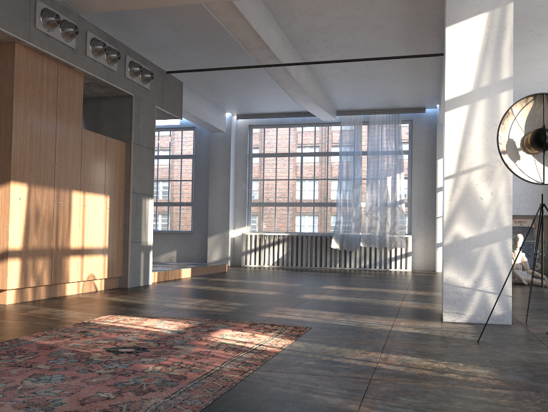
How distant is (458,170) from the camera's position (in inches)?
199

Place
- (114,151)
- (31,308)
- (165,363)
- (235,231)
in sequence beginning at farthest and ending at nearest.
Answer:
(235,231)
(114,151)
(31,308)
(165,363)

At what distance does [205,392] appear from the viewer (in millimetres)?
2597

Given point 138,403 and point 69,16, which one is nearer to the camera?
point 138,403

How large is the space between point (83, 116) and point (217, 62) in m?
3.14

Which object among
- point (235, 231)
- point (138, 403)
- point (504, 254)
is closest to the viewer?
point (138, 403)

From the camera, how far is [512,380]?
2.88m

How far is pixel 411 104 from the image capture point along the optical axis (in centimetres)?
1335

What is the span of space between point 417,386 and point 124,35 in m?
8.10

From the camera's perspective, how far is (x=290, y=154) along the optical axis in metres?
14.7

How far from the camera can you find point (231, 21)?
728cm

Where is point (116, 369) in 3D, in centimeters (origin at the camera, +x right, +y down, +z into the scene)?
(-85, 88, 302)

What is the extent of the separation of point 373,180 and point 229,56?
5.32m

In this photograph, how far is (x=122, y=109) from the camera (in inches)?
318

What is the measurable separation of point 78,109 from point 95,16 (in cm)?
225

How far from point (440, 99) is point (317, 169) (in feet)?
12.3

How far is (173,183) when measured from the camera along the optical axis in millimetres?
15519

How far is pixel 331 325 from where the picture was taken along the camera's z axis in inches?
185

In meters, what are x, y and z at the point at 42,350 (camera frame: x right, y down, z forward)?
(-1.43, 0.89, 3.48)

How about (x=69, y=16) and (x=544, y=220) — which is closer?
(x=69, y=16)

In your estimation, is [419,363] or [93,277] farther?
[93,277]

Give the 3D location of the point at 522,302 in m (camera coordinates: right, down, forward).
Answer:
(3.04, 1.17, 6.74)

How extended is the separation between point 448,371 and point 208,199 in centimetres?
1252
